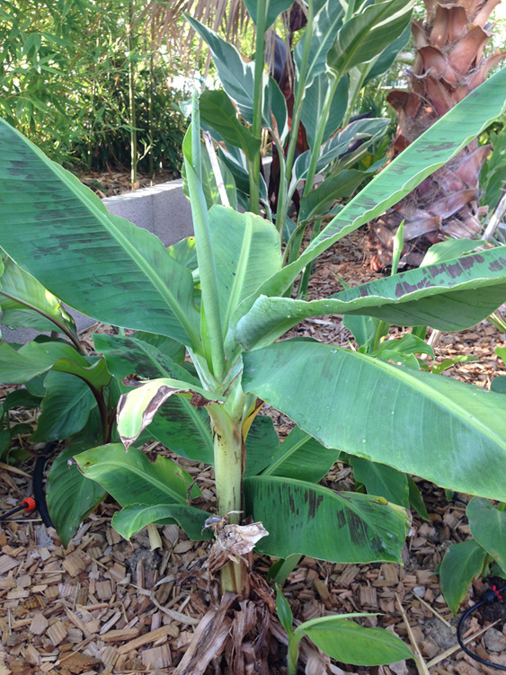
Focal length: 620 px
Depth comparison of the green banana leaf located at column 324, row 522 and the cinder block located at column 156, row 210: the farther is the cinder block.
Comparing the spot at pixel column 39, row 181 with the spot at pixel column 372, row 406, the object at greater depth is the spot at pixel column 39, row 181.
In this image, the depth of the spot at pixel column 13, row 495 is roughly 1.232 metres.
